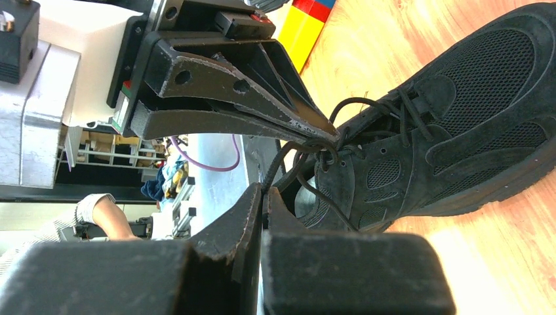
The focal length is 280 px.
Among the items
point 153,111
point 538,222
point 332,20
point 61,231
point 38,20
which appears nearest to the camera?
point 38,20

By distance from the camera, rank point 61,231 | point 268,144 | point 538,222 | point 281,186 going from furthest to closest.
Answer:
point 61,231 → point 268,144 → point 281,186 → point 538,222

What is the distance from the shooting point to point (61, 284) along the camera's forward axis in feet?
0.102

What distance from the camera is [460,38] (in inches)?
9.56

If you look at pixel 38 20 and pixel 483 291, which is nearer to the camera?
pixel 38 20

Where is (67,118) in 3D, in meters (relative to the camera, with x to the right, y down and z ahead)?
(-0.070, -0.013, 0.093)

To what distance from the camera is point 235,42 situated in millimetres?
149

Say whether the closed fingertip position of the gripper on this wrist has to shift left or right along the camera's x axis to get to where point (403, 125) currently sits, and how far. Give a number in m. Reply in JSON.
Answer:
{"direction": "right", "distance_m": 0.092}

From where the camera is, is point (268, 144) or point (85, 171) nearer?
point (268, 144)

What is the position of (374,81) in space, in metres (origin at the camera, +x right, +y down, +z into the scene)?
(0.114, -0.086, 0.323)

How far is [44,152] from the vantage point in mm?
90

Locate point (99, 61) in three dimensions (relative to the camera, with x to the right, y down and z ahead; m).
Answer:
(-0.075, -0.041, 0.120)

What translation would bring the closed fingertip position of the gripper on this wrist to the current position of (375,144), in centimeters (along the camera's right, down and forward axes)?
(7.8, -2.7, 5.3)

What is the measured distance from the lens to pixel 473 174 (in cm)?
18.4

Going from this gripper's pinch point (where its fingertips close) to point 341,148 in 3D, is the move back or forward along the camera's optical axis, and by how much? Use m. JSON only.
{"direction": "forward", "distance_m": 0.068}

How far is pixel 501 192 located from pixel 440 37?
151mm

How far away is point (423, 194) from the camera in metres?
0.204

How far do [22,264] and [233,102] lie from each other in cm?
12.7

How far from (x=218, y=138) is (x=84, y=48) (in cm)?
67.8

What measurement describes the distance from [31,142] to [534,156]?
24.8cm

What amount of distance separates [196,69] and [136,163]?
5150mm

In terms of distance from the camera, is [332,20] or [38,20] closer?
[38,20]

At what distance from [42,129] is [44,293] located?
2.89 inches

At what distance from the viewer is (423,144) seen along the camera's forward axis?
186mm

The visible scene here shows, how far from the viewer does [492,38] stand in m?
0.165

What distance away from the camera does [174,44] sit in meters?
0.119

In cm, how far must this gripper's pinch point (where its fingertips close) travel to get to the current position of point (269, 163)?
36.5
